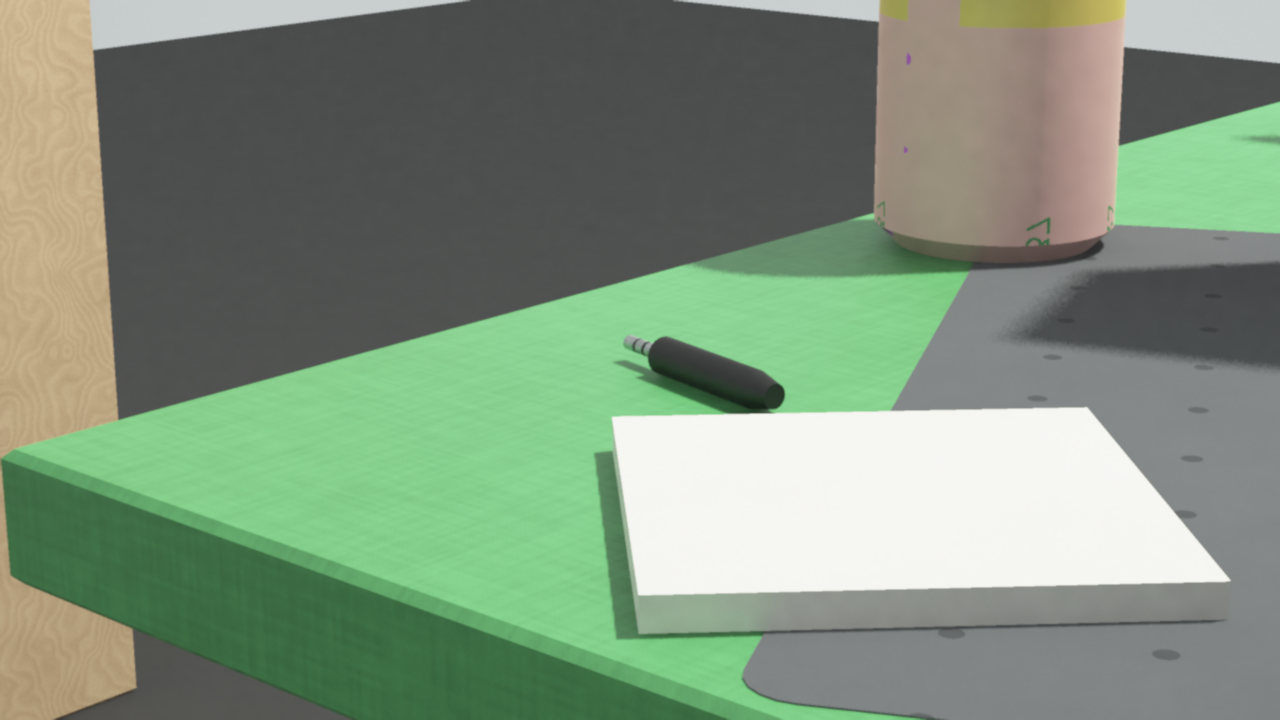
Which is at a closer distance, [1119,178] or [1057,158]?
[1057,158]

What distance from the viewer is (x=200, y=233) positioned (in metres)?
3.642

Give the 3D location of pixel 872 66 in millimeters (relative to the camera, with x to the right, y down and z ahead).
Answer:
(537, -678, 5310)

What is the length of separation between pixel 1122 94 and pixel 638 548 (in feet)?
15.347

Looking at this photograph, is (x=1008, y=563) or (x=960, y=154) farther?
(x=960, y=154)

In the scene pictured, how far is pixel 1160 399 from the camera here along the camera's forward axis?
1.644 ft

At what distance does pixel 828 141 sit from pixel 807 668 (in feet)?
13.369

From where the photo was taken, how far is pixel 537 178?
159.80 inches

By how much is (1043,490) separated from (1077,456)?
0.073 feet

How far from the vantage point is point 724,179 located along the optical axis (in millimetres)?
4045

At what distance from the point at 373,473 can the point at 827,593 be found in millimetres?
117

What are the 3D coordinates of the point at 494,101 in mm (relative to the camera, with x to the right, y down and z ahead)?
(-307, -546, 4854)

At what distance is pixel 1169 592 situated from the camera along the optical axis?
37.8 cm

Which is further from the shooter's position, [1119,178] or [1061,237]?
[1119,178]

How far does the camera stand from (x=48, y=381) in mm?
1820

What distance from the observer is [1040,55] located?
60.3cm

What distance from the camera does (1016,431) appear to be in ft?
1.499
